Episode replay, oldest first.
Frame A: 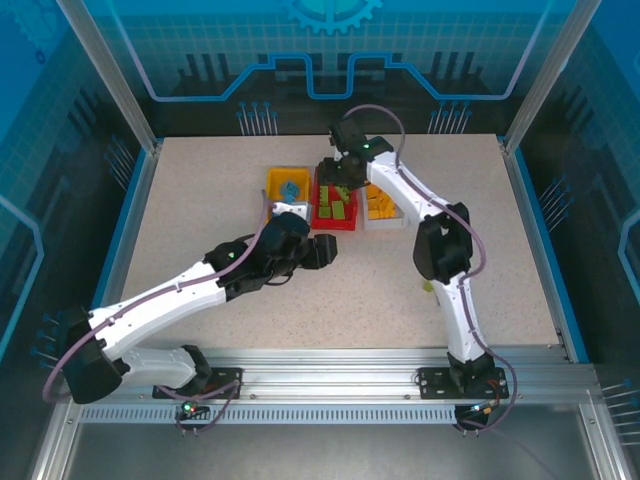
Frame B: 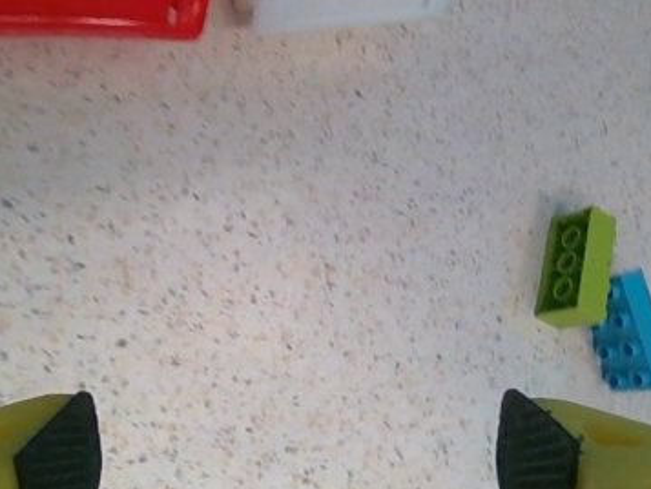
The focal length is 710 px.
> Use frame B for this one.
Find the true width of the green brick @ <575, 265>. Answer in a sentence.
The span of the green brick @ <575, 265> from edge to edge is 3.7cm.
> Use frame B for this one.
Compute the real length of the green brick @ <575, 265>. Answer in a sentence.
Taking its longest dimension, the green brick @ <575, 265> measures about 6.8cm.
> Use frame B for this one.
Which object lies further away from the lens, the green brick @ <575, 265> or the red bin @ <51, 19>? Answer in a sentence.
Between the green brick @ <575, 265> and the red bin @ <51, 19>, the object deeper in the scene is the green brick.
